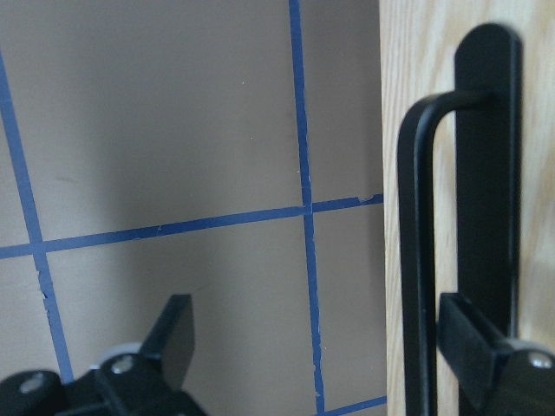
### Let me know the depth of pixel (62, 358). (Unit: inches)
14.4 in.

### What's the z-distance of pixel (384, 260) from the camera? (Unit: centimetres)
42.6 cm.

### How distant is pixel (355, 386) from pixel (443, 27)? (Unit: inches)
15.2 in.

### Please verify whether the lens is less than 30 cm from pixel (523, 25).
Yes.

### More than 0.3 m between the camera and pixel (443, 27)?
No.

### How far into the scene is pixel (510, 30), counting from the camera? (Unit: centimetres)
15.8 cm.

